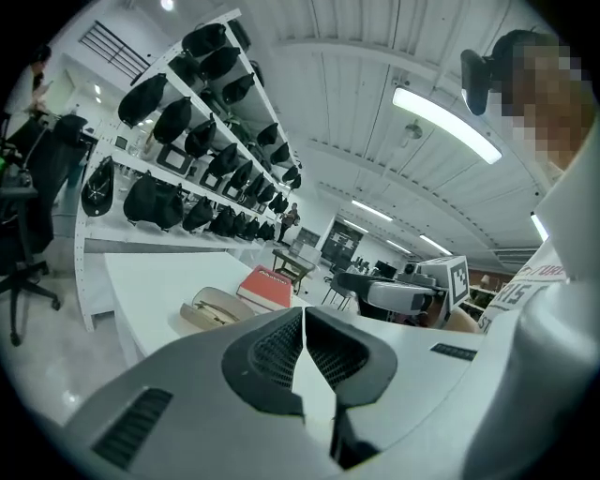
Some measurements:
**Question:** Is the gap between the camera and the spot at [371, 193] smaller than 1 m? Yes or no?
**Answer:** no

**Question:** If I'm looking through this camera, how far away is the spot at [303, 291]?
**Answer:** around 2.73 m

**Question:** Where in the image can you see any case?
**Answer:** [216, 307]

